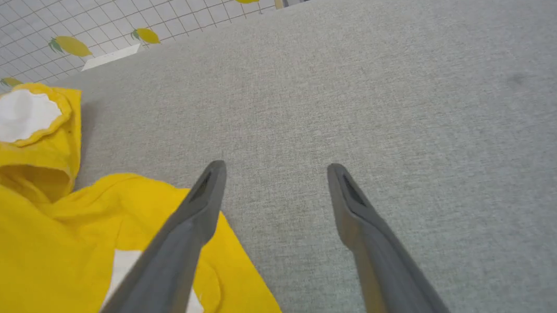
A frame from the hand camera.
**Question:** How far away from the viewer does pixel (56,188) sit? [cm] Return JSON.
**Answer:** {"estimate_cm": 19.1}

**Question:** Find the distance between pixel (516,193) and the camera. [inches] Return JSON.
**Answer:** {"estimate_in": 5.3}

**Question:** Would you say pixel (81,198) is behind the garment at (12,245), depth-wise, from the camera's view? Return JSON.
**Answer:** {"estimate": true}

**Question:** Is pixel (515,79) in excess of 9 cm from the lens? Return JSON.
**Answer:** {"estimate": true}

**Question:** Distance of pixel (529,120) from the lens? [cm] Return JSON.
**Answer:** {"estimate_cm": 15.5}

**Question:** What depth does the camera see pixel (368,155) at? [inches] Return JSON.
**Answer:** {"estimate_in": 6.4}

